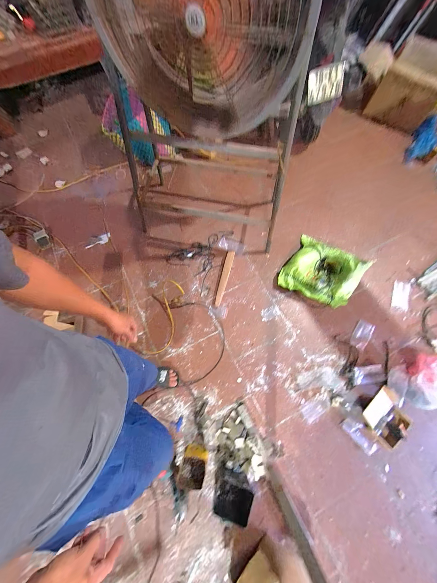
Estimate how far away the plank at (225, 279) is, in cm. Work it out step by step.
Endpoints: (231, 251), (216, 307)
Real size ≈ 38.8 cm
Size in the image = √((231 − 216)² + (307 − 251)²) = 58 px
Focal length ≈ 200 px
Distance = focal length × real size ÷ size in the image = 200 × 38.8 ÷ 58 = 133.8 cm
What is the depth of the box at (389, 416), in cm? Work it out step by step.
Endpoints: (370, 400), (405, 437)
Real size ≈ 26.4 cm
Size in the image = √((405 − 370)² + (437 − 400)²) = 51 px
Distance = focal length × real size ÷ size in the image = 200 × 26.4 ÷ 51 = 103.5 cm
